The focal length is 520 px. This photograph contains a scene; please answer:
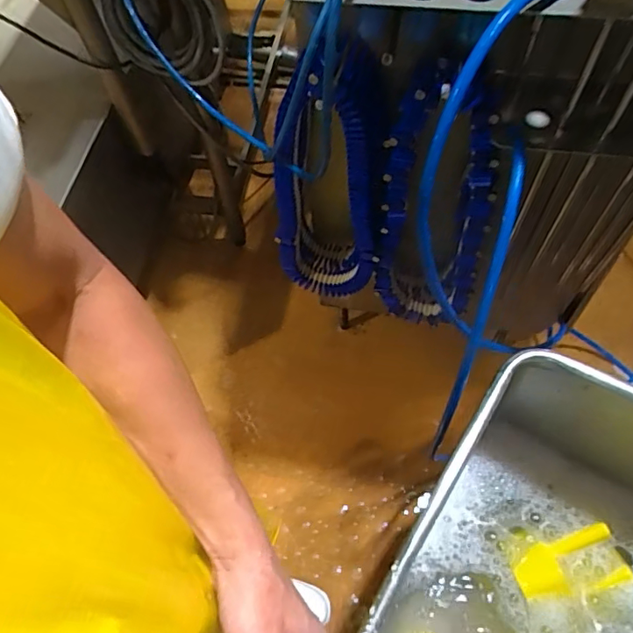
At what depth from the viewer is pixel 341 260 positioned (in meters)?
1.013

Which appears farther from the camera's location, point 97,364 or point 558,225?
point 558,225

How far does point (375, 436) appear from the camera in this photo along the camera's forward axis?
52.77 inches

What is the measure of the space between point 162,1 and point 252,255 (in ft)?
2.682

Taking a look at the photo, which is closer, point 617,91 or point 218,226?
point 617,91

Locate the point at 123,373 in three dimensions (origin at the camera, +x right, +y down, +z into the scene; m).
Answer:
(-0.136, 0.040, 0.365)

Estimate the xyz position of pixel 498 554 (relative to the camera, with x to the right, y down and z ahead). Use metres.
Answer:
(0.296, 0.388, 0.846)

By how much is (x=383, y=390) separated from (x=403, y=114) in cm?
84.5

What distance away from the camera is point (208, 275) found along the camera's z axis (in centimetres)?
162.2

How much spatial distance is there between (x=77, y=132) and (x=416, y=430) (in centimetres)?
107.0

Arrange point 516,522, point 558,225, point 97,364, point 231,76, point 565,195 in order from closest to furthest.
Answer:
1. point 97,364
2. point 565,195
3. point 558,225
4. point 516,522
5. point 231,76

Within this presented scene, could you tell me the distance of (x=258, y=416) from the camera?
1.369 m

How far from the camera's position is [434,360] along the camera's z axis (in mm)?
1377

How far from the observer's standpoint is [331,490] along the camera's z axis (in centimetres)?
129.7

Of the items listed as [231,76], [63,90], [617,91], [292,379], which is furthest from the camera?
[231,76]

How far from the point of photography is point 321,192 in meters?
0.887

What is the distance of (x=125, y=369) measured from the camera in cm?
36.5

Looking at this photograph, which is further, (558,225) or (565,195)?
(558,225)

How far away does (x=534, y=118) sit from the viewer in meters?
0.610

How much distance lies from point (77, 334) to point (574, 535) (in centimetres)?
84.4

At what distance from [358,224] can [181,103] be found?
595mm

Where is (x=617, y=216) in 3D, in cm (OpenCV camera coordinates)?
(43.0, -14.2, 74.2)

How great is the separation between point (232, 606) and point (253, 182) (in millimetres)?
1540
